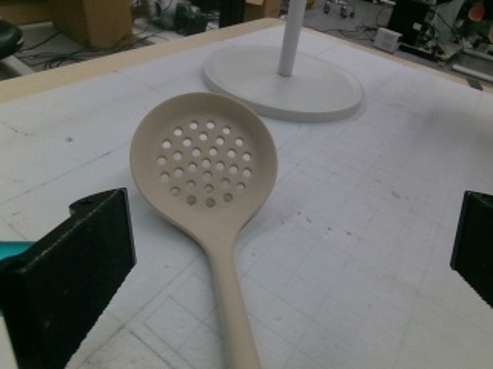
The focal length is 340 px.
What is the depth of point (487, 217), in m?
0.080
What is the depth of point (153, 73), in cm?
41.0
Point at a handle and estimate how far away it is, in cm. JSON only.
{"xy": [238, 329], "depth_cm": 17.5}
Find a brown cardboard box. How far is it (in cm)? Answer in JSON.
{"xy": [94, 20], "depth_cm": 190.2}
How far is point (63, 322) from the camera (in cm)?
6.2
